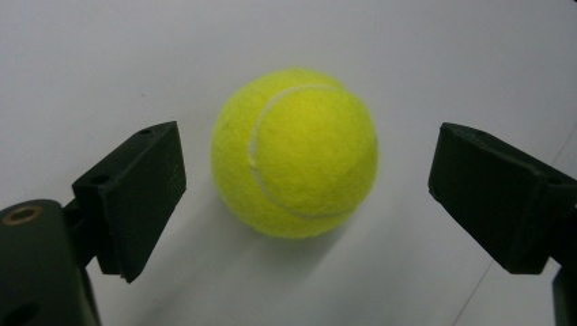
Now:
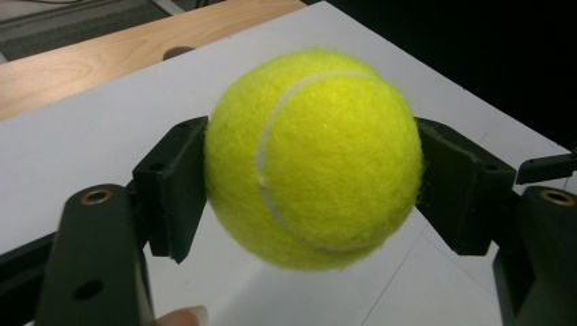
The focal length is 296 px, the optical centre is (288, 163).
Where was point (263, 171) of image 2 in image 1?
moved
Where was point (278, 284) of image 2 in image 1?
[300, 304]
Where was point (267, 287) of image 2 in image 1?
[283, 309]
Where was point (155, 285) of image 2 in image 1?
[107, 305]
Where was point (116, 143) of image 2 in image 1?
[53, 67]
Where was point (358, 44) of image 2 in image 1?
out of view
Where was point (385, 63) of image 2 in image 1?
out of view
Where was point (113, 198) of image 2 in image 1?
on the gripper
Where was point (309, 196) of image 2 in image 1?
moved
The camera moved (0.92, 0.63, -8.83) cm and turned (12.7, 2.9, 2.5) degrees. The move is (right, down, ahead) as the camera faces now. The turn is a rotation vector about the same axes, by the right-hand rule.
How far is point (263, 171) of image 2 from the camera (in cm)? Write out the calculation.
Match in image 1: it moved, so can't triangulate
Depth ~ 8.3 cm
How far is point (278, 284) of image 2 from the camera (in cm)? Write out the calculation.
Match in image 1: (300, 304)
Lens distortion: small
Without the rotation = (300, 304) rotated by (-12.7, -2.9, -2.5) degrees = (294, 395)
Parallax in y = 395 - 284 = 111 px
Pixels from centre = 395 - 163 = 232 px
Depth = (focal length * move down - pixels from centre * move ahead) / parallax = (296 * 0.63 - 232 * (-8.83)) / 111 = (186.48 - (-2048.56)) / 111 = 2235.04 / 111 = 20.1 cm
